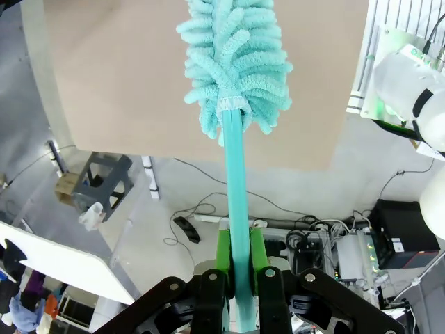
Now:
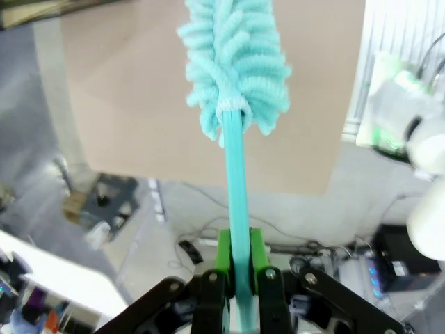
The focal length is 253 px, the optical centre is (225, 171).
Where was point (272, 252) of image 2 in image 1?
[268, 227]
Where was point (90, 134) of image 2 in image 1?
[76, 113]
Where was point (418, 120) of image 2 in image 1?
[428, 94]
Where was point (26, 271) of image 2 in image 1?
[20, 258]
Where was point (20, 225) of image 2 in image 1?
[15, 211]
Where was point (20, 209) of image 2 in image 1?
[14, 194]
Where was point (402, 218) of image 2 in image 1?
[401, 194]
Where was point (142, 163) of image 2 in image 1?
[132, 141]
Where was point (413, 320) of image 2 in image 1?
[410, 297]
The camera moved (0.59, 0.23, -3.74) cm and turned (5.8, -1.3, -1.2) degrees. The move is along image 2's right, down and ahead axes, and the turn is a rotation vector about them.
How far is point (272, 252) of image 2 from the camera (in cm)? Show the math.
In image 1: (268, 227)
Lens distortion: small
With the camera's turn undone = (268, 227) rotated by (-5.8, 1.3, 1.2) degrees = (274, 256)
Shift in y = 256 - 252 = 4 px, too small to triangulate
Depth by eye ≈ 201.1 cm
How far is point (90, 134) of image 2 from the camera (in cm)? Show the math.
In image 1: (76, 113)
Lens distortion: too large to triangulate
Depth by eye ≈ 55.1 cm
